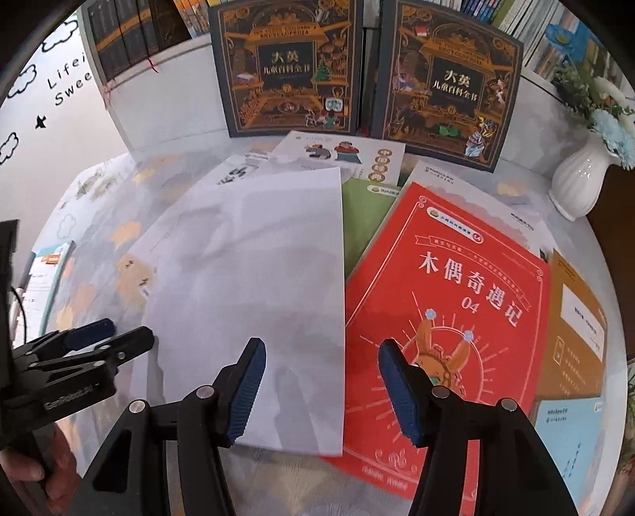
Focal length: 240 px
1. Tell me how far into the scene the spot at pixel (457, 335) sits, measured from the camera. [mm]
~139 mm.
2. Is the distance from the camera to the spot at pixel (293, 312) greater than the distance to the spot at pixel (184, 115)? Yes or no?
No.
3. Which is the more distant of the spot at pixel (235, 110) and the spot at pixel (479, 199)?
The spot at pixel (235, 110).
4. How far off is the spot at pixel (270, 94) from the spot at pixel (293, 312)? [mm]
~299 mm.
